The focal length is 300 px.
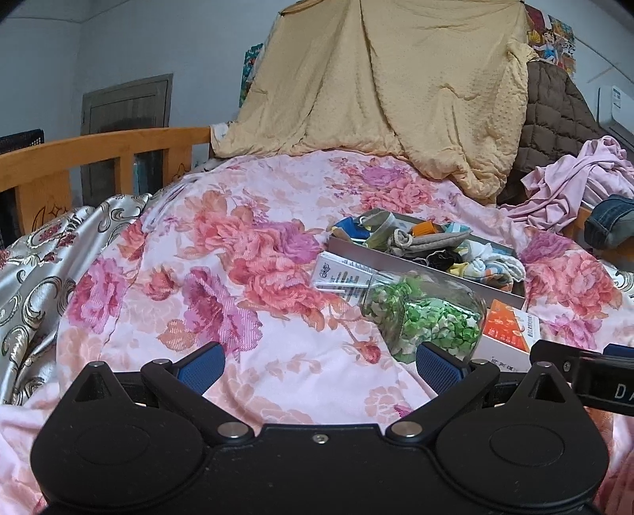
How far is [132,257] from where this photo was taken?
1.047 ft

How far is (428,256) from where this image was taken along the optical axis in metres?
0.47

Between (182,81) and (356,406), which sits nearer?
(356,406)

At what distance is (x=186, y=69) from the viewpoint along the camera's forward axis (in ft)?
4.15

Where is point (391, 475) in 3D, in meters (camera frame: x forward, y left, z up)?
(0.046, -0.013, -0.039)

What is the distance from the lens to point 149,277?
29.8 centimetres

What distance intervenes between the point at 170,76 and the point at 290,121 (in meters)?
0.98

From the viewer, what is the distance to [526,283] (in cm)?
46.0

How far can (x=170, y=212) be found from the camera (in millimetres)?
387

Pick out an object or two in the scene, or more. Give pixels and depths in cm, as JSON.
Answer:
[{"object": "tan blanket", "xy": [396, 91], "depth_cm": 100.8}, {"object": "floral bedspread", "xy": [254, 277], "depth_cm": 35.8}, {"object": "grey tray", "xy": [396, 260], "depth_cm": 46.7}, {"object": "orange-and-white box", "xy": [509, 329], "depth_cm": 28.6}, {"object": "white carton", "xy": [337, 273], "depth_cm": 37.7}]

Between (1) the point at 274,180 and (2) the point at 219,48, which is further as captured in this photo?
(2) the point at 219,48

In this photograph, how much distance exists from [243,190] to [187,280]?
1.072 ft

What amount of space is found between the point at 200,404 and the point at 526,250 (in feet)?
2.28

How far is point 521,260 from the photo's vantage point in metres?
0.55

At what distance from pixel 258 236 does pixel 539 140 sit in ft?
3.15

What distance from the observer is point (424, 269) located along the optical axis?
449 millimetres

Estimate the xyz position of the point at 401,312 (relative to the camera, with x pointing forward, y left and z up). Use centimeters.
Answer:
(28.8, -8.0, -3.9)

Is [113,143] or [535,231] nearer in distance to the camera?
[113,143]
